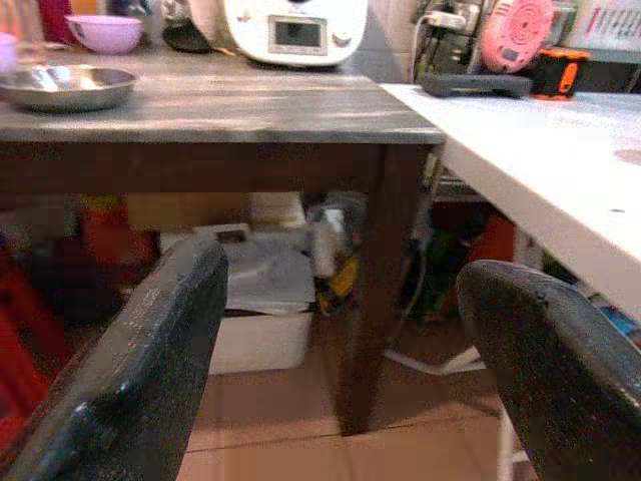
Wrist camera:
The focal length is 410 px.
1. What's the difference between how far point (256, 199) is and how far point (424, 428) is from the camera? Roughly is fine.
About 14 centimetres
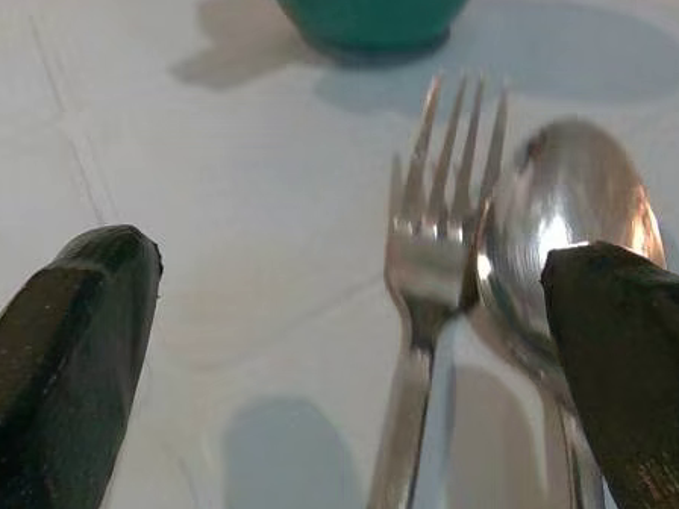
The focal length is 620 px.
2. What's the difference between how far point (187, 0) is and how far point (199, 350) is from the camera? Roughly is fine.
About 12 centimetres
